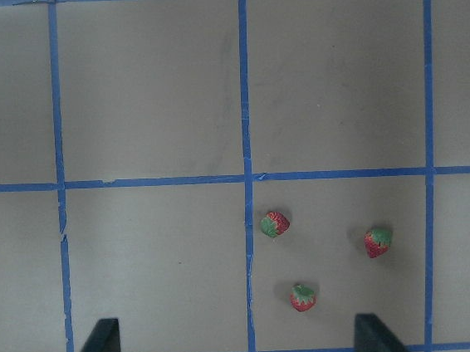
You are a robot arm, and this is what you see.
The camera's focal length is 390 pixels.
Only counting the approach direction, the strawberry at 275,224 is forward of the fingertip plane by 32.6 centimeters.
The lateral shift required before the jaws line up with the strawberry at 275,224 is 7.2 centimeters right.
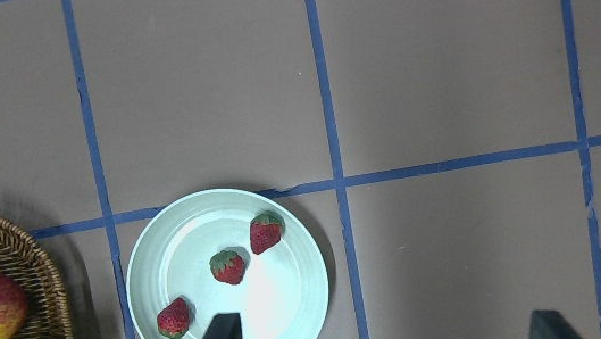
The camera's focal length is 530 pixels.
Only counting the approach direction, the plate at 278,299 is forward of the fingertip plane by 34.9 centimeters.
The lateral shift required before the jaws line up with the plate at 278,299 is 8.8 centimeters left.
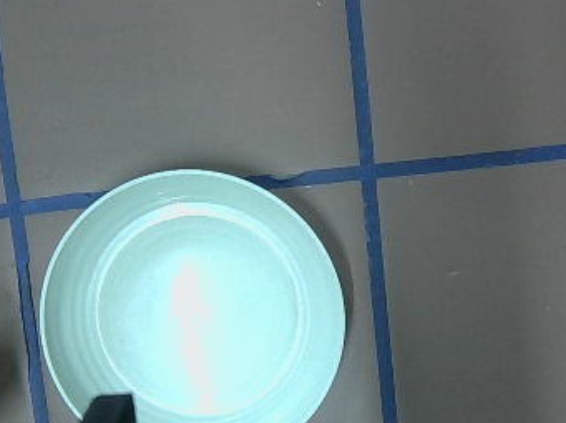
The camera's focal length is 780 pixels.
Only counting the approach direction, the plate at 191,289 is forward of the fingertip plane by 34.6 centimeters.
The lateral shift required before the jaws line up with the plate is 10.1 centimeters left.
